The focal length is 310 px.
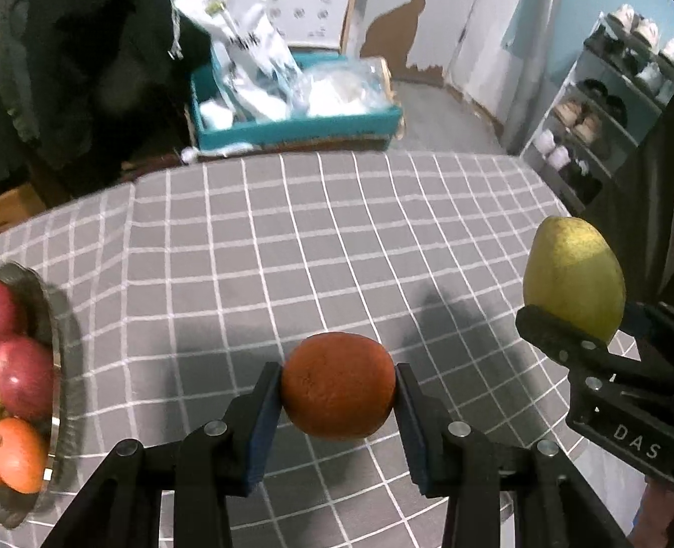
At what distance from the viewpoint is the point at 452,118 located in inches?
52.43

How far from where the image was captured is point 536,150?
0.957 m

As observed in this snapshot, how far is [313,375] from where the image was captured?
0.320ft

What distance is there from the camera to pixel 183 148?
2.162ft

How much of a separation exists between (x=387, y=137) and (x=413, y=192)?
23.5cm

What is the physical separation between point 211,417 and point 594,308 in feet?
0.775

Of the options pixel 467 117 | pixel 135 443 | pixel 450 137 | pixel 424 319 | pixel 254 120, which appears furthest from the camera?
pixel 467 117

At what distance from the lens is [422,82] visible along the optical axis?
60.55 inches

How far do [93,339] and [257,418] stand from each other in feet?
0.677

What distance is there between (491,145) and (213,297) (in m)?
1.486

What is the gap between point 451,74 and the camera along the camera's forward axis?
4.899 feet

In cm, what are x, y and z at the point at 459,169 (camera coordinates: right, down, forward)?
(16.8, -14.5, 38.2)

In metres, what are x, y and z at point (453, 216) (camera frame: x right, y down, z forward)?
(0.140, -0.071, 0.350)

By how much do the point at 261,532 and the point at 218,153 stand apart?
0.452m

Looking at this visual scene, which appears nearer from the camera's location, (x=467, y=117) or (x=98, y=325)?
(x=98, y=325)

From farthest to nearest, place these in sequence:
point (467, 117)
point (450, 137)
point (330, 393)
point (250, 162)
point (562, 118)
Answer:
point (467, 117) > point (450, 137) > point (562, 118) > point (250, 162) > point (330, 393)

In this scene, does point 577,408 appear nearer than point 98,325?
Yes

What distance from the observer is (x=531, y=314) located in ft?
0.419

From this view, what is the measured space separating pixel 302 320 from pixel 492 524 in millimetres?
217

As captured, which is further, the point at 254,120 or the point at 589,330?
the point at 254,120

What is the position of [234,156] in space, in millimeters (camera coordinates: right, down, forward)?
(-154, -179, 426)

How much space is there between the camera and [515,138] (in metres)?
1.216

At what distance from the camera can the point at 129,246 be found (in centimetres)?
22.5
